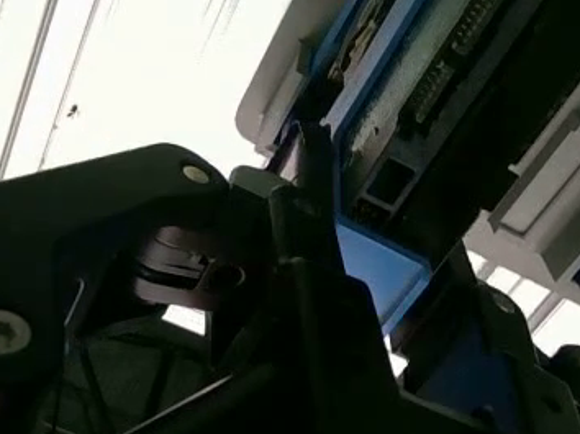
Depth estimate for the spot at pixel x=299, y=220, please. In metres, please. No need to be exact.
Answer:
About 0.11 m.
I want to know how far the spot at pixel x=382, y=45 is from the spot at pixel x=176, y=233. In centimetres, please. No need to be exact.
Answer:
About 6 cm.
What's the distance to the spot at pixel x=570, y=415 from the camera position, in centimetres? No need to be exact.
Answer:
About 9 cm.
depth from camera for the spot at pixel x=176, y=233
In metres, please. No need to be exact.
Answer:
About 0.10 m.
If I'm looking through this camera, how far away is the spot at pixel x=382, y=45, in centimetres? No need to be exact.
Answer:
About 13 cm.
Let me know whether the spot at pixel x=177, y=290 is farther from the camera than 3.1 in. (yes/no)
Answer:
Yes.
